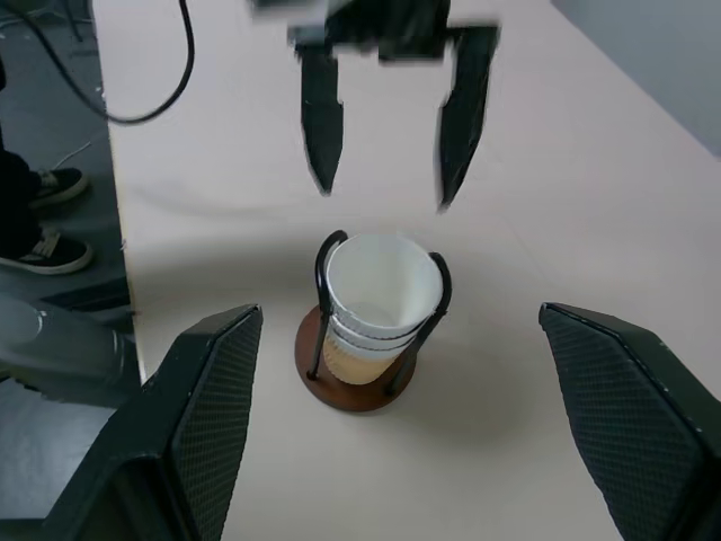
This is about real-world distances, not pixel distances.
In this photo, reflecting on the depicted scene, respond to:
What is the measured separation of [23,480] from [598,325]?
3.813 feet

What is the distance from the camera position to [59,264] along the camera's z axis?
3.602 feet

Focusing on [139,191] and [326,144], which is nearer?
[326,144]

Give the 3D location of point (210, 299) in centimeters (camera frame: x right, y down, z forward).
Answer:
(-12.6, 2.5, 38.8)

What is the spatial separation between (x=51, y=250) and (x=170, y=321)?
94.7 cm

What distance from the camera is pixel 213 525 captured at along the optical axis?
0.228 feet

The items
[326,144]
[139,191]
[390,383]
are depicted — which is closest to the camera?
[326,144]

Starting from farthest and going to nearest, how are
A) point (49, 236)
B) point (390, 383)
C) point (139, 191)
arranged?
point (49, 236) → point (139, 191) → point (390, 383)

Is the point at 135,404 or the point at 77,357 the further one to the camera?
the point at 77,357

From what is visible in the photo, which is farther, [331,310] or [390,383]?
[390,383]

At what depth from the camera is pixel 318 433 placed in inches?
13.28

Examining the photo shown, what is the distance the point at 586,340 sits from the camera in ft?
0.276

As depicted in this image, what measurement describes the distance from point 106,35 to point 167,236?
13.65 inches

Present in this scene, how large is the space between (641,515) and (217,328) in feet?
0.247

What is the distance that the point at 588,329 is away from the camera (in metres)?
0.083

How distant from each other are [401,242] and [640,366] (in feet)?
0.726

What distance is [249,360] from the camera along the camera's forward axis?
0.093 metres

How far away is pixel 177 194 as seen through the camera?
44.9 centimetres

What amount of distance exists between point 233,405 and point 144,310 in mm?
332

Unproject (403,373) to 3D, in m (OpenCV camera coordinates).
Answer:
(0.038, 0.080, 0.344)

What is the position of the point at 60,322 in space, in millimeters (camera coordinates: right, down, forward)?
(-321, 57, 481)

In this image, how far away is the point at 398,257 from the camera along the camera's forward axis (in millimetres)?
291

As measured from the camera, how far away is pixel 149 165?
46.6 cm
